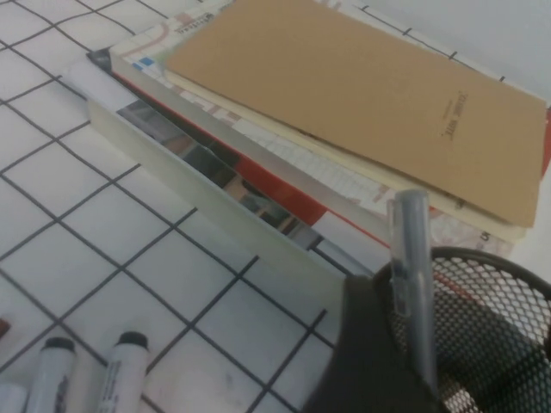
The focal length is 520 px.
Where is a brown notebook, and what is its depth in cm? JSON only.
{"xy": [387, 101], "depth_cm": 30.1}
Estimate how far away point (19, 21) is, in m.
0.39
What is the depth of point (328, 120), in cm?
28.0
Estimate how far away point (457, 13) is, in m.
0.47
